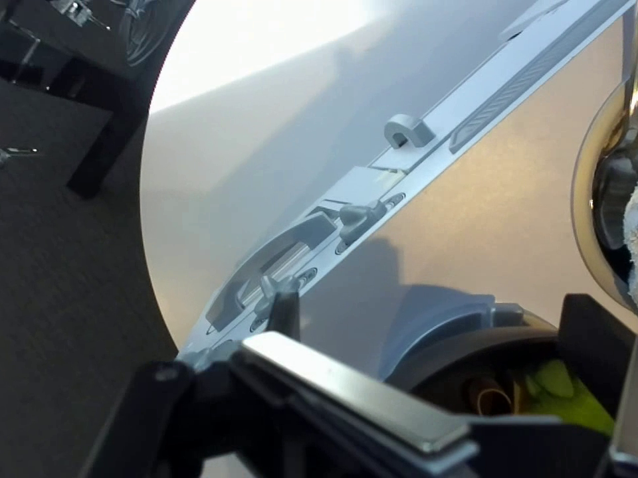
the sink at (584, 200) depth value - 10.5 in
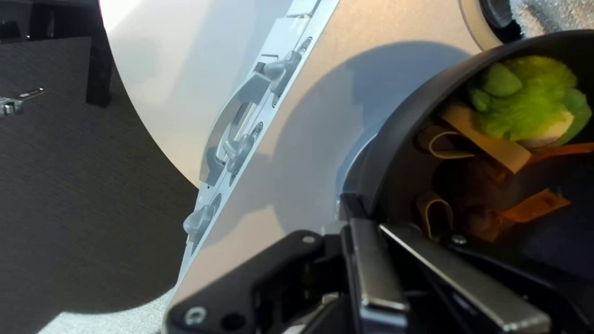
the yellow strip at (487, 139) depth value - 6.9 in
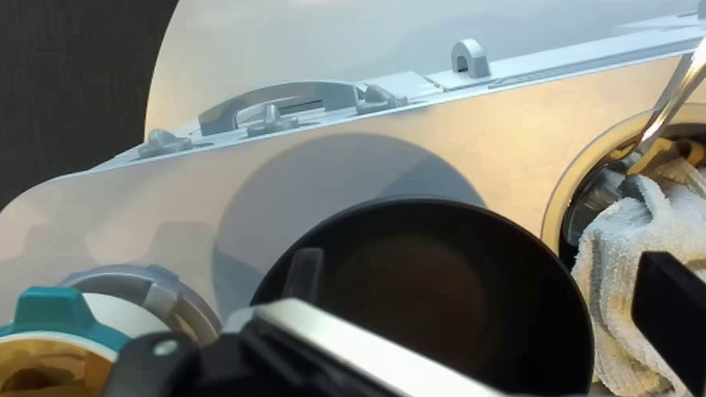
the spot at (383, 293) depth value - 13.3 in
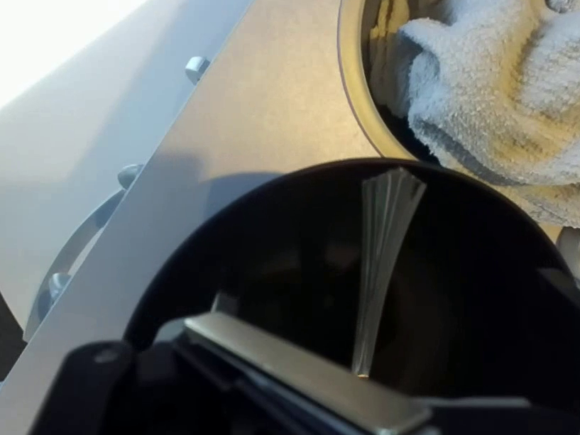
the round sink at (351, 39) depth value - 9.8 in
